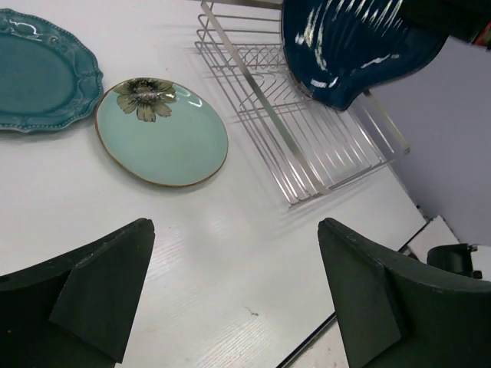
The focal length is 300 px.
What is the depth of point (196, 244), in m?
0.415
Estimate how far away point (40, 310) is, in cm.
7.0
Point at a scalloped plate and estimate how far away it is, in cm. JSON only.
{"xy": [50, 73], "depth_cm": 41.5}
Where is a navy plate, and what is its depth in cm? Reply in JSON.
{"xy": [347, 46], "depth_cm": 31.2}
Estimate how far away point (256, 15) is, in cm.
78.2
